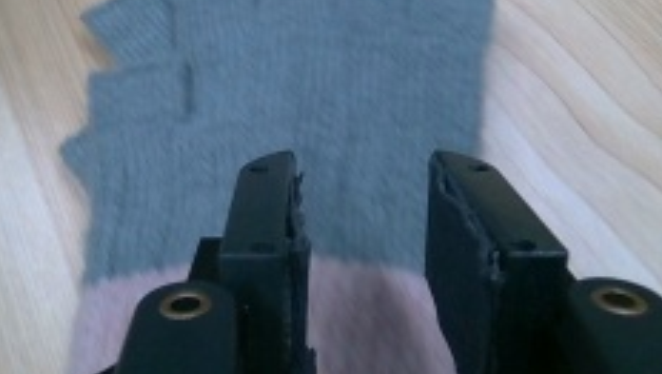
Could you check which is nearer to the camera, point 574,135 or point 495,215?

point 495,215

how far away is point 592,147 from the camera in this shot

177 mm

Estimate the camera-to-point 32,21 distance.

201 mm

